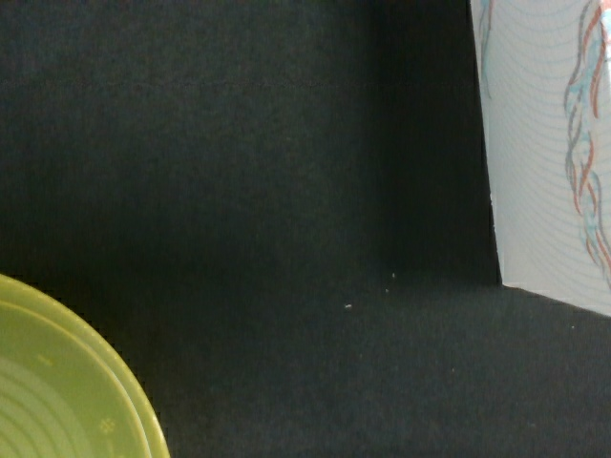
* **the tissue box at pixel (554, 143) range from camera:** 16 centimeters
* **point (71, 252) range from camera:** 23 centimeters
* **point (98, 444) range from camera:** 23 centimeters
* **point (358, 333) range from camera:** 23 centimeters
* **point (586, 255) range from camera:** 15 centimeters
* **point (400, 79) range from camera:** 22 centimeters
